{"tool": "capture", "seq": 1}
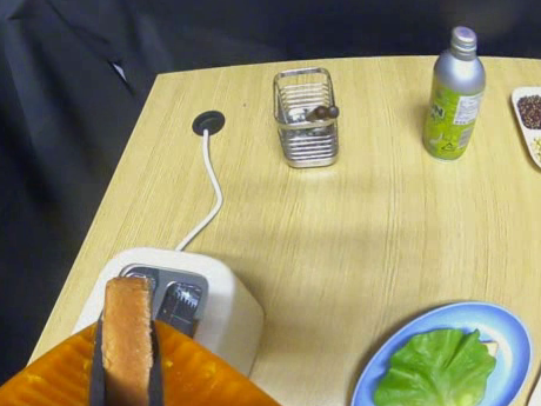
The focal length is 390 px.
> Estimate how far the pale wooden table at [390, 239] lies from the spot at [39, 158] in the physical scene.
The segment joining the spot at [39, 158] and the pale wooden table at [390, 239] has a length of 82.3 cm.
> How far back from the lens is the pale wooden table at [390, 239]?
The pale wooden table at [390, 239] is at a depth of 45.4 cm.
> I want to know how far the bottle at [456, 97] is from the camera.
The distance between the camera and the bottle at [456, 97] comes out to 38.2 cm.
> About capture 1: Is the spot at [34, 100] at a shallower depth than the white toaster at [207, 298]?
no
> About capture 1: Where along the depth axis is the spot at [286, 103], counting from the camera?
The camera is separated from the spot at [286, 103] by 47.0 cm.
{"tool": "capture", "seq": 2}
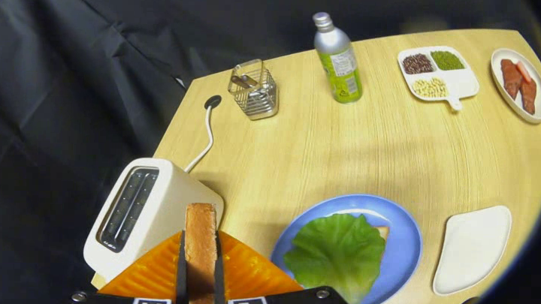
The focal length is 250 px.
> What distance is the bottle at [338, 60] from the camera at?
The estimated depth of the bottle at [338, 60] from the camera is 37.5 cm.
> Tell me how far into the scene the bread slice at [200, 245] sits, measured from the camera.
The depth at the bread slice at [200, 245] is 11.9 cm.
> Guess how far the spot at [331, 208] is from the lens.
The photo places the spot at [331, 208] at a depth of 34.1 cm.
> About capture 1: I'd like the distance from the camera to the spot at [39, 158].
Relative to the camera, the spot at [39, 158] sits at a depth of 82.5 cm.
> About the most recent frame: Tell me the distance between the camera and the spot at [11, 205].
In camera coordinates, the spot at [11, 205] has a depth of 41.5 cm.
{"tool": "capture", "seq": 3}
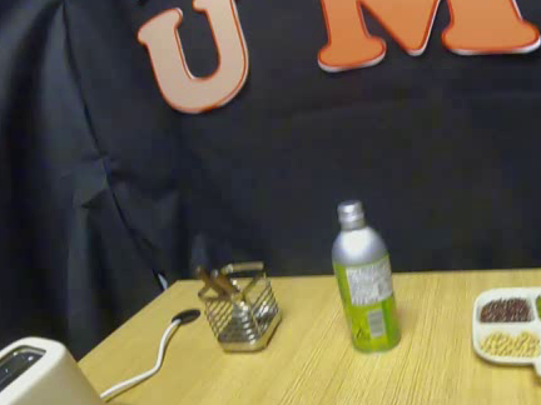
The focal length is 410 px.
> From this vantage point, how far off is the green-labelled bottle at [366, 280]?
From where the picture was taken, the green-labelled bottle at [366, 280] is about 43.0 cm away.
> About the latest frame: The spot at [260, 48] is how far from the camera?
Along the camera's viewing axis, the spot at [260, 48] is 77.3 cm out.
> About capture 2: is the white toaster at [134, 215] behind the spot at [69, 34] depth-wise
no
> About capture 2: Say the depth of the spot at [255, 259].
The photo places the spot at [255, 259] at a depth of 11.4 cm.
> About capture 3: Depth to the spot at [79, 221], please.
The distance from the camera to the spot at [79, 221] is 106.2 cm.
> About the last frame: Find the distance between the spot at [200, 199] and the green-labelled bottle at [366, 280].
Going straight from the spot at [200, 199] to the green-labelled bottle at [366, 280] covers 68.2 cm.
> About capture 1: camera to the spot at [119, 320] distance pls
The photo places the spot at [119, 320] at a depth of 12.4 cm.
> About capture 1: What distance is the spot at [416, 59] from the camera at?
The spot at [416, 59] appears at a camera distance of 59.8 cm.
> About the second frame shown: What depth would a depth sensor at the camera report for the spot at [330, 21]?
The depth at the spot at [330, 21] is 33.1 cm.
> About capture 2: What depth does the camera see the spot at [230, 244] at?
The spot at [230, 244] has a depth from the camera of 12.8 cm.
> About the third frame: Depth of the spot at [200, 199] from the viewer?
The spot at [200, 199] is at a depth of 104.1 cm.
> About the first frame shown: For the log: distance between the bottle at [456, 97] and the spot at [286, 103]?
Measured in 3D, the distance from the bottle at [456, 97] to the spot at [286, 103] is 21.5 cm.
